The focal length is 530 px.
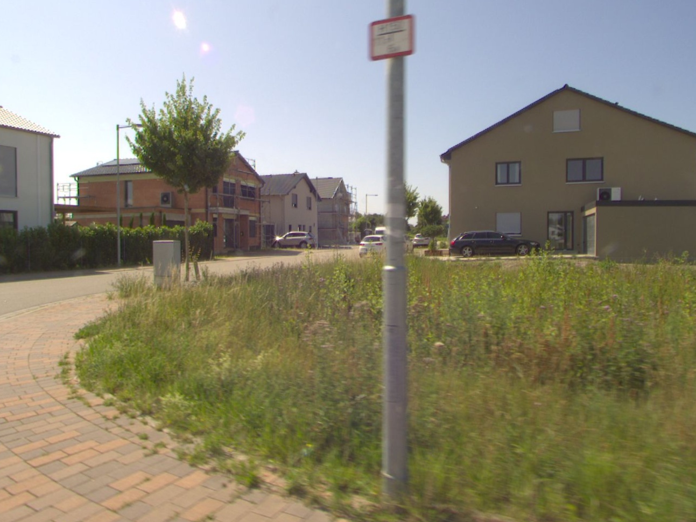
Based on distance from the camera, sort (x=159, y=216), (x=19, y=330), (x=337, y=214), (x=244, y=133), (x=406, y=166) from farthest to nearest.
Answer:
(x=337, y=214), (x=159, y=216), (x=244, y=133), (x=19, y=330), (x=406, y=166)

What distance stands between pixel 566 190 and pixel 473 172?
5.26m

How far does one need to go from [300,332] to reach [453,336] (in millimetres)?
2352

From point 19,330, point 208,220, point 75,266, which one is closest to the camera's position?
point 19,330

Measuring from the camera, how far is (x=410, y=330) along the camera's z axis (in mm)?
9113

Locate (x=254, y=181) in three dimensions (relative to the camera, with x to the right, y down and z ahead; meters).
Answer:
(-8.18, -6.74, 45.79)

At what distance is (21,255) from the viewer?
20162mm

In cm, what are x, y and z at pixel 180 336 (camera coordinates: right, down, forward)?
(-195, 84, 605)

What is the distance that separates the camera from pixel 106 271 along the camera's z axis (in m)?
21.8

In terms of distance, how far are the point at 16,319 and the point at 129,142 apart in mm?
7389

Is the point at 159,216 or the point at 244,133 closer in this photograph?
the point at 244,133

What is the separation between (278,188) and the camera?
175 feet

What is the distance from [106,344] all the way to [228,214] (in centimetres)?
3548

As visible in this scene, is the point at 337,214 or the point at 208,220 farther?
the point at 337,214

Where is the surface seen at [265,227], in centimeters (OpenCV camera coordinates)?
(-759, -297, 4765)

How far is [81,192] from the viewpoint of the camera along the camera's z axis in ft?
134

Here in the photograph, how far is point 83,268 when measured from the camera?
22.5 meters

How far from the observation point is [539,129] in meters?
31.1

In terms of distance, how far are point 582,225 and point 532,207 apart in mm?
2837

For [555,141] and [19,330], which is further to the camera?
[555,141]

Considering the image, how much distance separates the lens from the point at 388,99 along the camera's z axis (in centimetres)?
284

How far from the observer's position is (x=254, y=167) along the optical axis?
4346 centimetres

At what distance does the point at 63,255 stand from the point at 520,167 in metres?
24.7
